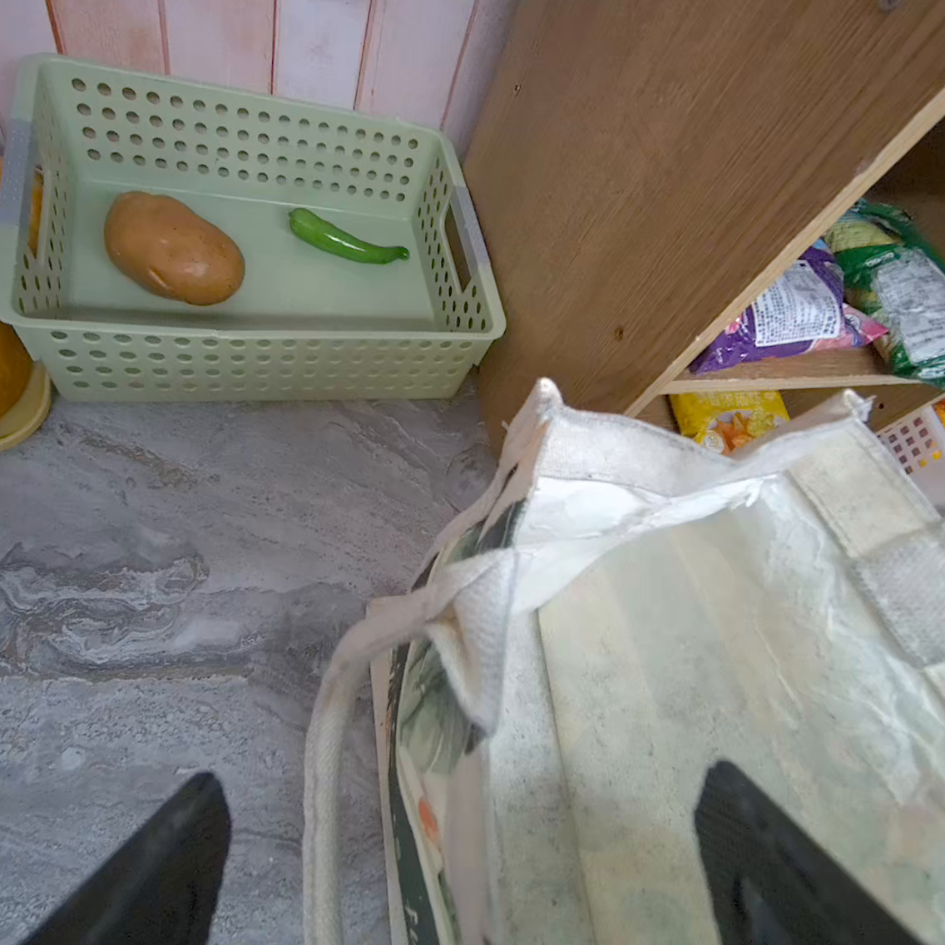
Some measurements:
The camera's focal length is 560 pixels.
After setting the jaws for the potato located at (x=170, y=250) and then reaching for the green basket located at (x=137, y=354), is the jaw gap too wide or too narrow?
too narrow

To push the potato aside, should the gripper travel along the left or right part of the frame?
left

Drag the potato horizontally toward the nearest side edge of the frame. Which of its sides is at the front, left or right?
left

